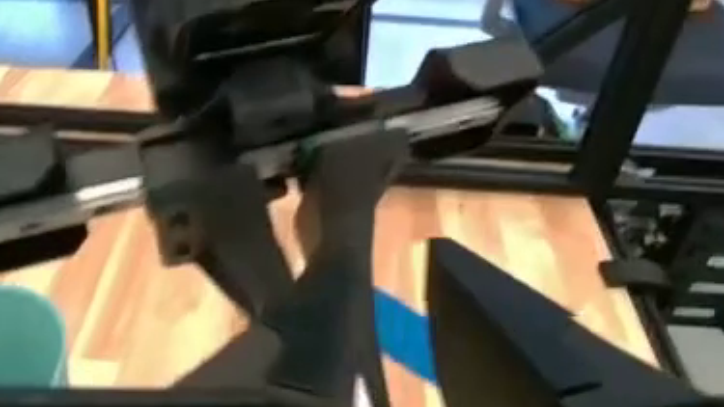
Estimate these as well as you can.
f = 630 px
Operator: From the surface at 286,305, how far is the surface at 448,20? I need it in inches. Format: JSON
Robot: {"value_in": 103.9}
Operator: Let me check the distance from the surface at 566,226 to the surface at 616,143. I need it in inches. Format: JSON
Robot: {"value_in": 3.6}
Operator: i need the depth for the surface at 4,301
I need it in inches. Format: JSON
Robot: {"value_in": 13.8}
